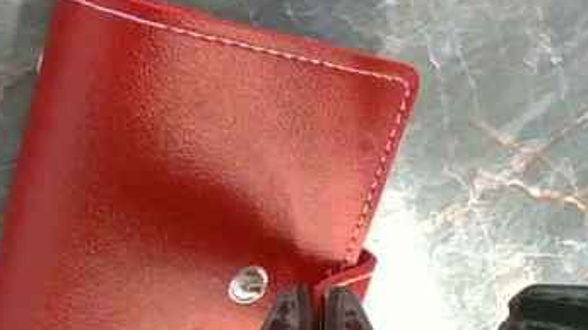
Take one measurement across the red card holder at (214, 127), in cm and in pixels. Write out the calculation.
Real span ≈ 7.2 cm
Edge pixels: (10, 200), (361, 288)
Span in the image = sqrt((361 - 10)^2 + (288 - 200)^2) = 362 px
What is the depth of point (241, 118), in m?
0.134
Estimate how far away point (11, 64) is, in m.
0.129
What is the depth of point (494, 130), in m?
0.199
